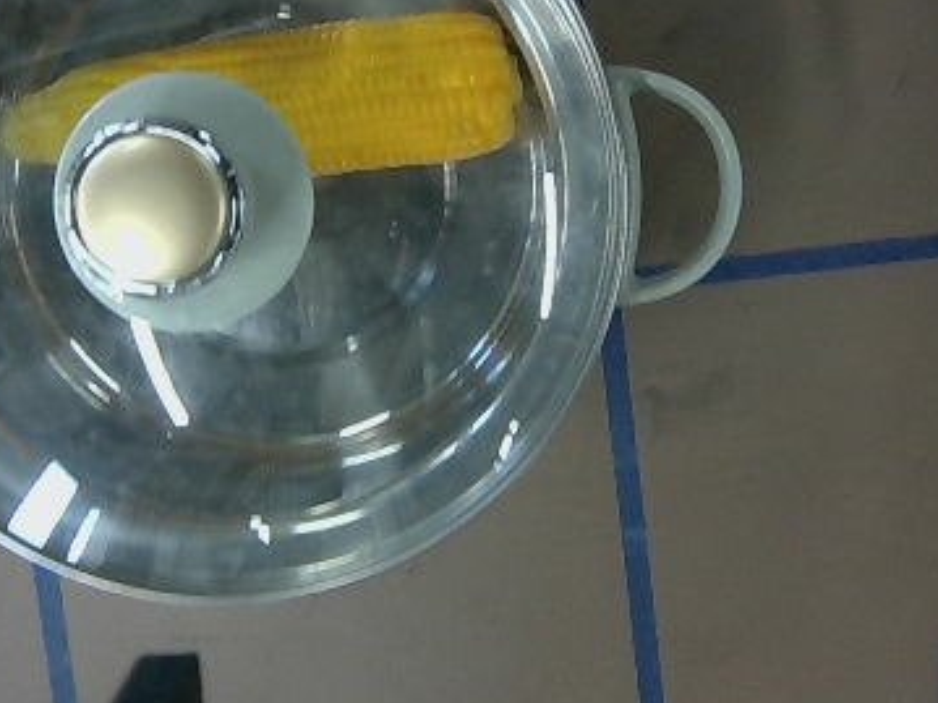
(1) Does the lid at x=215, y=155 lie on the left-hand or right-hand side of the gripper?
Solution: left
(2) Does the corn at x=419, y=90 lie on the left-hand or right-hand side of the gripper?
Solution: left
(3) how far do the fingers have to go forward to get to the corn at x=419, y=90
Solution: 23.3 cm
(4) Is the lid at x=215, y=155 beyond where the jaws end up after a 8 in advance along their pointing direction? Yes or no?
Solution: no
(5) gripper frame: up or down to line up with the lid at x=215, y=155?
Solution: up
